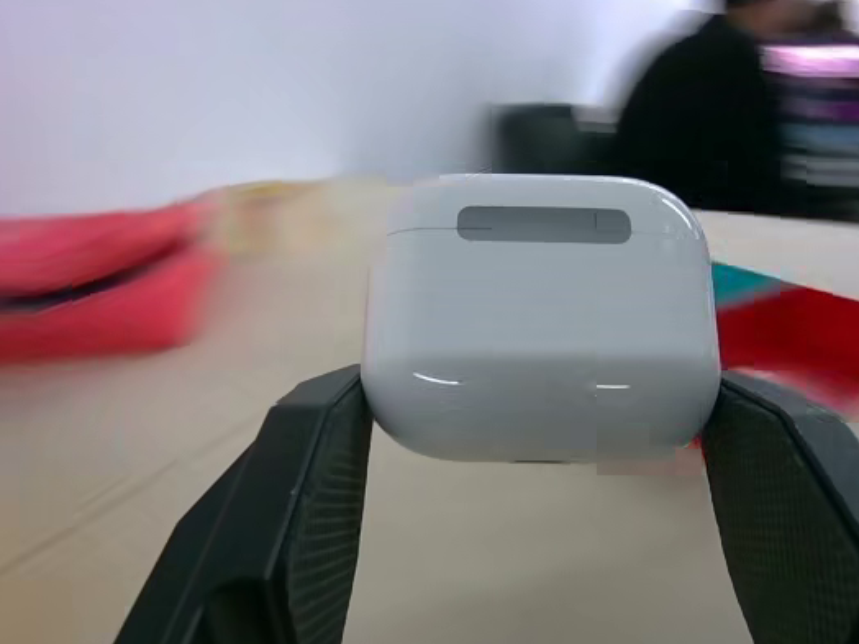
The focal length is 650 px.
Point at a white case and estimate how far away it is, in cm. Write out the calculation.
Location: (541, 331)
Edges: (368, 318), (713, 318)
Apparent size = 713 − 368 = 345 px
Actual size ≈ 4.8 cm
Depth = focal length × actual size ÷ apparent size = 650 × 4.8 ÷ 345 = 9.0 cm
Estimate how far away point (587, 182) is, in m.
0.094
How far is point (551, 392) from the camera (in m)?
0.088
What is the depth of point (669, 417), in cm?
9.0
